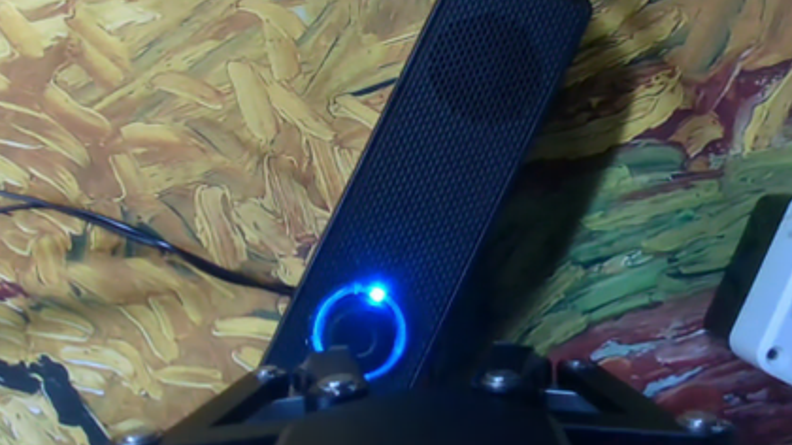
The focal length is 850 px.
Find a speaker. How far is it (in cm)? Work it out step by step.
Position in the image: (385, 276)
Opposite edges: (366, 150), (496, 213)
Span in the image = sqrt((496 - 366)**2 + (213 - 150)**2) = 144 px
Actual span ~ 5.7 cm
Depth = focal length * actual span / span in the image = 850 * 5.7 / 144 = 33.6 cm
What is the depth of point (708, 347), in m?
0.378
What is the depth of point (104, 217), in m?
0.381
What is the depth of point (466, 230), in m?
0.330
